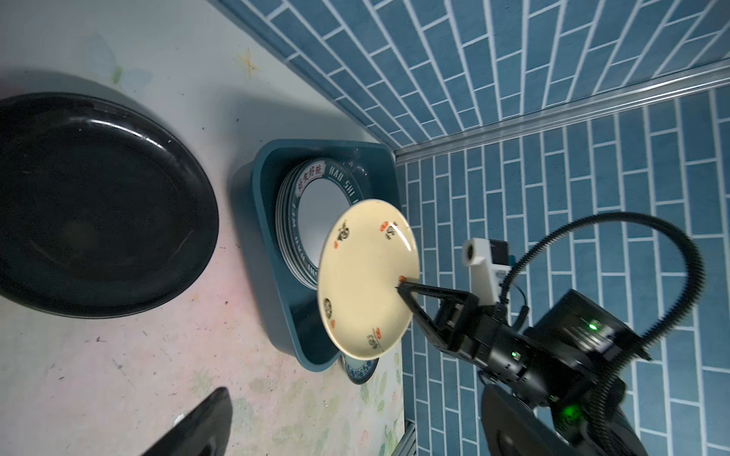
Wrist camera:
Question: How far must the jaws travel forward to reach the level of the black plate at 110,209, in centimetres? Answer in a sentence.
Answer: The forward offset of the black plate at 110,209 from the gripper's fingertips along the gripper's axis is 12.9 centimetres.

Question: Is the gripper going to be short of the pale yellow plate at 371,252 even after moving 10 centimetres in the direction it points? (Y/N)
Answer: Y.

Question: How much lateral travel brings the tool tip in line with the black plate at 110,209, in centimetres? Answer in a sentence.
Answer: Lining my fingers up with the black plate at 110,209 takes a sideways move of 18.5 centimetres to the left.

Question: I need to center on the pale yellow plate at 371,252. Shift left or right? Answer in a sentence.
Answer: To reach the pale yellow plate at 371,252, the hand has to go right.

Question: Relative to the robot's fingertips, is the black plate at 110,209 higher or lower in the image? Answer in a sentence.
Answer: The black plate at 110,209 is higher in the image.

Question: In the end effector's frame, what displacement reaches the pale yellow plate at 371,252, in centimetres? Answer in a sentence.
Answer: The fingertips will meet the pale yellow plate at 371,252 after a gripper-frame move of 2.0 centimetres to the right, 4.1 centimetres down and 18.6 centimetres forward.

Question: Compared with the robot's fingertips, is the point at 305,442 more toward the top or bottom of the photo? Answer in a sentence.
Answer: The point at 305,442 is closer to the bottom edge than the robot's fingertips.

